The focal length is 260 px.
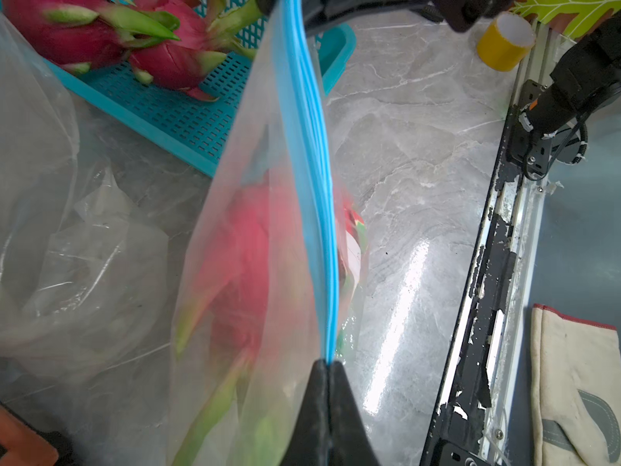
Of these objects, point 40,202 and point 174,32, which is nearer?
point 40,202

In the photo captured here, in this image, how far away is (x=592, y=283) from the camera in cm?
37.4

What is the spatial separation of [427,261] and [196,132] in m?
0.370

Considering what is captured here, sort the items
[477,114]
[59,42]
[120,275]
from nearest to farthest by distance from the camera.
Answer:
1. [120,275]
2. [59,42]
3. [477,114]

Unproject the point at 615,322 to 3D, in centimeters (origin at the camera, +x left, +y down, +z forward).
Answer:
(-45.4, 12.5, 35.8)

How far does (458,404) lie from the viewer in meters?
0.309

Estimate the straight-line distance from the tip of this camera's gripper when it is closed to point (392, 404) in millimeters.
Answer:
267

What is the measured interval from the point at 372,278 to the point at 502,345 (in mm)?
193

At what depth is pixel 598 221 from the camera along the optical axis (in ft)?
1.354

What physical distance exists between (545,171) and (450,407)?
40.0cm

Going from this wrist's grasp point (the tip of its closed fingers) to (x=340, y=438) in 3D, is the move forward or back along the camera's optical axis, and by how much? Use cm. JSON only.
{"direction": "back", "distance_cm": 3.3}

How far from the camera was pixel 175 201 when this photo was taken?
351 millimetres

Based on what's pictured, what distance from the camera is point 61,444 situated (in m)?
0.258

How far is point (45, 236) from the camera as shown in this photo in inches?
7.91

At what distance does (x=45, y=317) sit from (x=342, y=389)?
0.200m

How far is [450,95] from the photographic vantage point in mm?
467

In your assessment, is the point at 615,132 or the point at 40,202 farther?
the point at 615,132

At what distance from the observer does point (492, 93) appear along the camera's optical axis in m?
0.481

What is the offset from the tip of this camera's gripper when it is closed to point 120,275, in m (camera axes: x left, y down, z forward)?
(0.145, -0.021, 0.106)

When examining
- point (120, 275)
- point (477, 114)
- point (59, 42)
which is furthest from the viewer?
point (477, 114)

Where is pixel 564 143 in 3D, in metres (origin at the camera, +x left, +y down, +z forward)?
(-0.463, -0.152, 0.444)

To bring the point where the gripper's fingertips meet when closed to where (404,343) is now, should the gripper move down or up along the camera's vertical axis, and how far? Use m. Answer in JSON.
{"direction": "down", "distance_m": 0.082}

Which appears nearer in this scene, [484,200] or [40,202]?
[40,202]

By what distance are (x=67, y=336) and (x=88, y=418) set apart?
14.4cm

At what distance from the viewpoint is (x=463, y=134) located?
0.442 m

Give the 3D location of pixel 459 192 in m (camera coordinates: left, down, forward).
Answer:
(-0.240, -0.060, 0.403)

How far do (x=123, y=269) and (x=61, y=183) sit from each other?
0.083m
